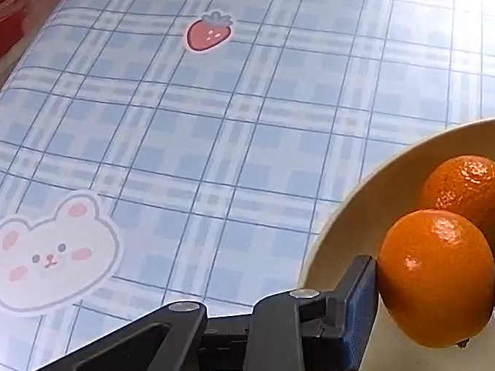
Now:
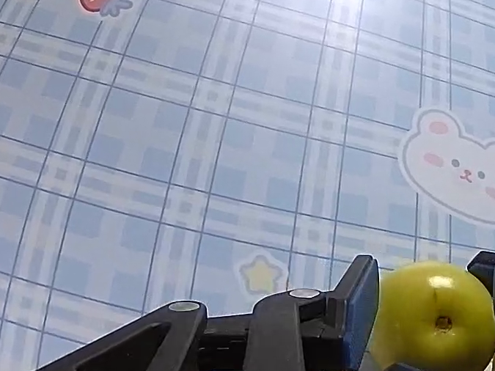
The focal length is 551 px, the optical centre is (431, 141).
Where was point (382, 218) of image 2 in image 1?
out of view
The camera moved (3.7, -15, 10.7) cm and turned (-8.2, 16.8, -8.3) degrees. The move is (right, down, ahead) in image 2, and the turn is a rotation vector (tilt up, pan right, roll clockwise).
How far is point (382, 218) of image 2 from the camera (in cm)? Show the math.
Same point in image 1: out of view, so can't triangulate
Depth ~ 22.3 cm
